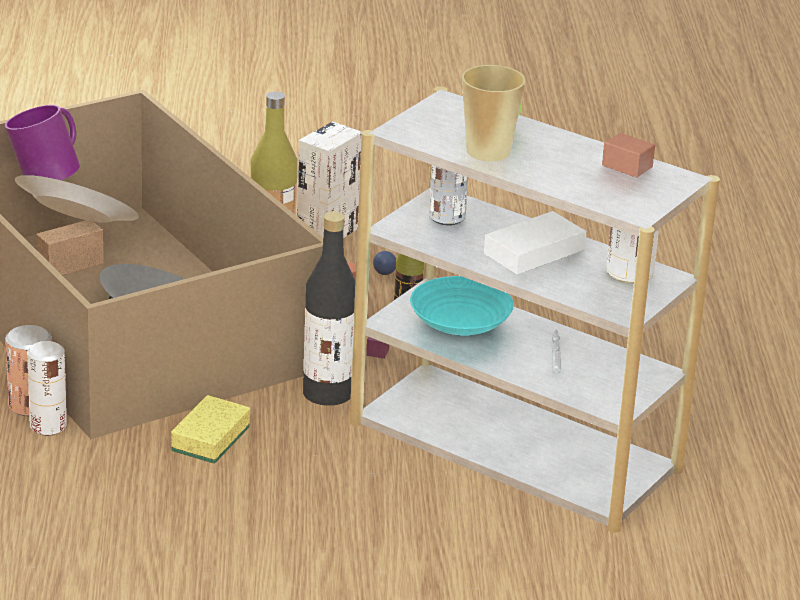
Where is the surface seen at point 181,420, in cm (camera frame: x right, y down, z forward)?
(-32.2, 17.8, 356.6)

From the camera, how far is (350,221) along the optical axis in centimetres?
406.9

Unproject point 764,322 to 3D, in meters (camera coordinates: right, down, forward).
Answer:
(0.586, 0.036, 3.890)

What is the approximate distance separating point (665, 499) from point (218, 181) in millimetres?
910

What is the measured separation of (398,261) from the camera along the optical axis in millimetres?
3799

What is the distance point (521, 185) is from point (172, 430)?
647mm

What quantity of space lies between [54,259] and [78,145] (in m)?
0.218

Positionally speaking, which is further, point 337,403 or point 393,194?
point 393,194

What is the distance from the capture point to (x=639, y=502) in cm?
342.8

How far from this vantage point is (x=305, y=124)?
443.5 cm

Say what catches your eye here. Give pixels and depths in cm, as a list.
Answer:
- block (376, 348): 373.5 cm
- can (47, 388): 346.9 cm

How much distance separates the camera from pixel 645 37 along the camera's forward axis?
4844 millimetres

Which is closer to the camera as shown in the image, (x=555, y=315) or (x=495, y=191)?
(x=555, y=315)

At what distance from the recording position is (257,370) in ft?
11.908

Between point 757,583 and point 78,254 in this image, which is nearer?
point 757,583

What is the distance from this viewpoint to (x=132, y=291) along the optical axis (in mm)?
3803

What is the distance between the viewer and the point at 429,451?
3521 mm

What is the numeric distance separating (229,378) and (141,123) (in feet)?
2.049
